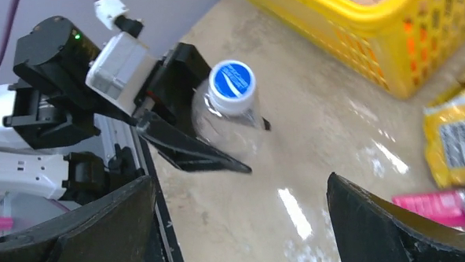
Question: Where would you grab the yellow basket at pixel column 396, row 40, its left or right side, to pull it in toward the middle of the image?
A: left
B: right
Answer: A

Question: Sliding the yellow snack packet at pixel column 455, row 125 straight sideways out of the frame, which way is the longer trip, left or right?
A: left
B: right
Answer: A

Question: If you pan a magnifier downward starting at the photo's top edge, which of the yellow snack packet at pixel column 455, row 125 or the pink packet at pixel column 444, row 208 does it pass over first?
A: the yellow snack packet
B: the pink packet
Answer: A

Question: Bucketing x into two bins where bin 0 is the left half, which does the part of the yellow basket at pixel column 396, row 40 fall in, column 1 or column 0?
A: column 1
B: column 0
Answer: A

